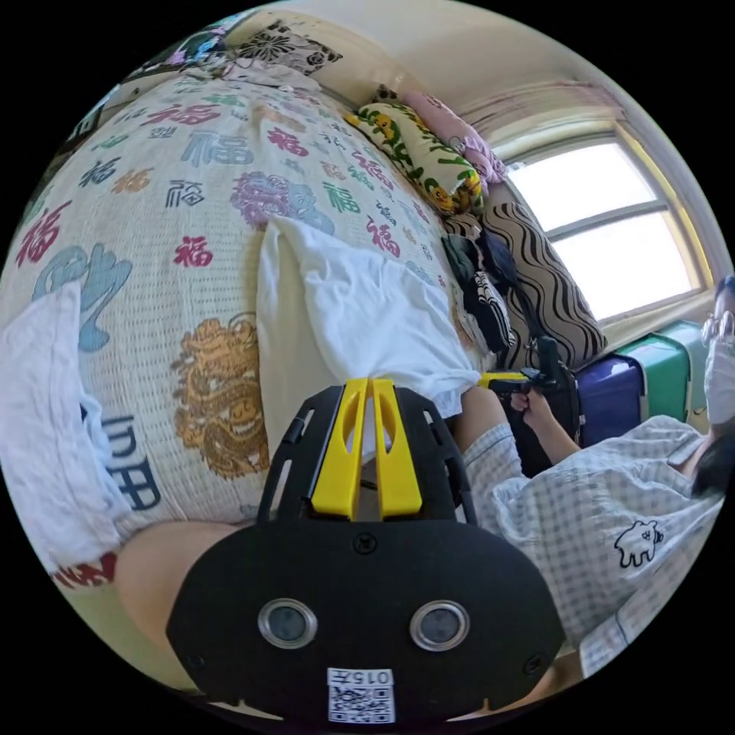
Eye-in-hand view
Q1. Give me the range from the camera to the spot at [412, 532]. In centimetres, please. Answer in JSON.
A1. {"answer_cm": 4.8}

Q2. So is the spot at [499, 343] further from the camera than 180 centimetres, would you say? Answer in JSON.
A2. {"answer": false}

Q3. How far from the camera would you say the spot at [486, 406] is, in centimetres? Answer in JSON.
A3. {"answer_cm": 65.3}

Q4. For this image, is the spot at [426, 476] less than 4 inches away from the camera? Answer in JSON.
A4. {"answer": true}

